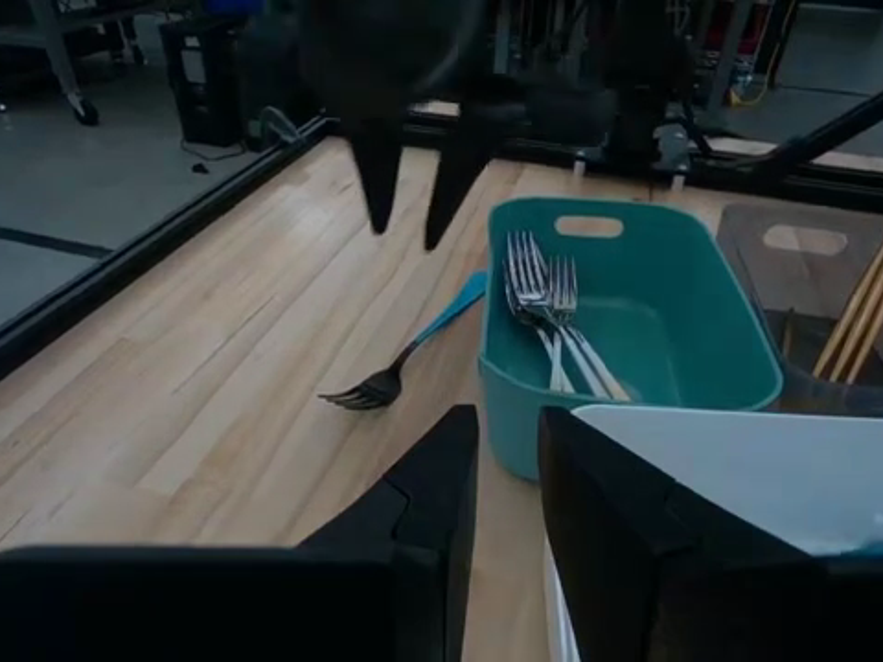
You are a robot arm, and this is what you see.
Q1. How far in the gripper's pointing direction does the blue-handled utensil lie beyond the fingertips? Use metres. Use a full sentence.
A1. The fingertips would draw even with the blue-handled utensil after a forward move of 0.241 metres.

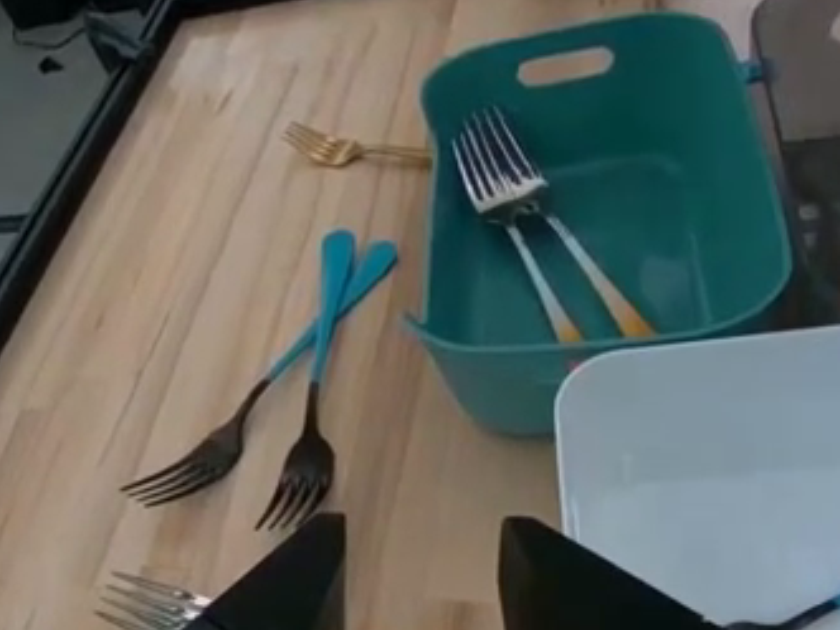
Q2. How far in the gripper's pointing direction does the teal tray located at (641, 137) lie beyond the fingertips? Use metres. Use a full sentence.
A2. The fingertips would draw even with the teal tray located at (641, 137) after a forward move of 0.369 metres.

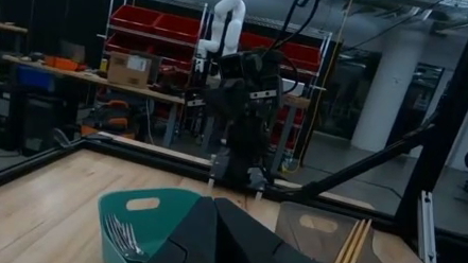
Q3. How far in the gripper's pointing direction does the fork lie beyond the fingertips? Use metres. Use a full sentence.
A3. The fingertips would draw even with the fork after a forward move of 0.269 metres.

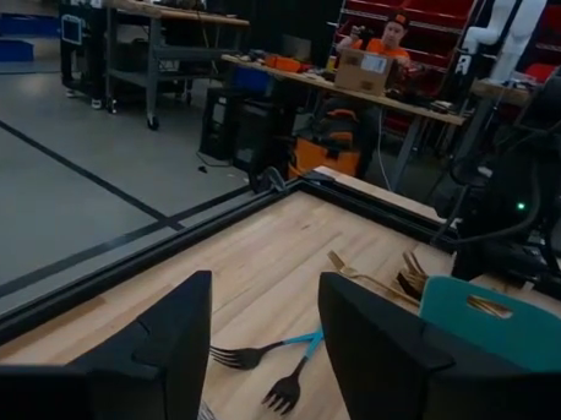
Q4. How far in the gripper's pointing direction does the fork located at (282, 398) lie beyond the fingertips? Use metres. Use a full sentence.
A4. The fingertips would draw even with the fork located at (282, 398) after a forward move of 0.197 metres.

